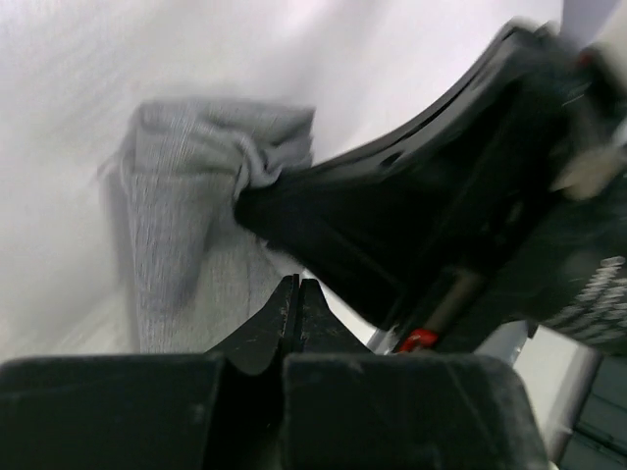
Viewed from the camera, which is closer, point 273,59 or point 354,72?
point 273,59

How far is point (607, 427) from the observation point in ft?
5.77

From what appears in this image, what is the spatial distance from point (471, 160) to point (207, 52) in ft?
0.36

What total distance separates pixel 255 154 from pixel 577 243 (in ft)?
0.36

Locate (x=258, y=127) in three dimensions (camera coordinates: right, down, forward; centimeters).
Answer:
(-2.3, -4.5, 16.0)

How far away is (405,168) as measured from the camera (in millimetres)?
109

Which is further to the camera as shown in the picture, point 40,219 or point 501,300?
point 40,219

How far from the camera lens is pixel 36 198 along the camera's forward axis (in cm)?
12.2

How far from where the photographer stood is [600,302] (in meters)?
0.10

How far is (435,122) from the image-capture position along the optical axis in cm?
11.2

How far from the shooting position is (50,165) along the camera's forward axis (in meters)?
0.12

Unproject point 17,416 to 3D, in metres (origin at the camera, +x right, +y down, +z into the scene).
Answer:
(-0.024, 0.015, 0.030)

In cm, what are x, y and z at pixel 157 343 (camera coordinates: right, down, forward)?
(-6.4, 4.5, 15.6)

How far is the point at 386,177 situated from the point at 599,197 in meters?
0.05

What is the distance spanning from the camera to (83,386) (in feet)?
0.10

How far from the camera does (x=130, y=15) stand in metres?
0.13

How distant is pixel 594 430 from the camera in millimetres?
1771

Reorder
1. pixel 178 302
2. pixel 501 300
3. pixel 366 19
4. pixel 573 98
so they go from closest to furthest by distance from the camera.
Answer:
pixel 573 98 → pixel 501 300 → pixel 178 302 → pixel 366 19

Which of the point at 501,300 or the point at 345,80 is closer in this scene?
the point at 501,300

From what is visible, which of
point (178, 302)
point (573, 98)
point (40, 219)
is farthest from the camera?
point (178, 302)

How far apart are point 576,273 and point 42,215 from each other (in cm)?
16.1

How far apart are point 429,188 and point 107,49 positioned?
4.41 inches

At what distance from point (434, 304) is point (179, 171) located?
0.10 meters
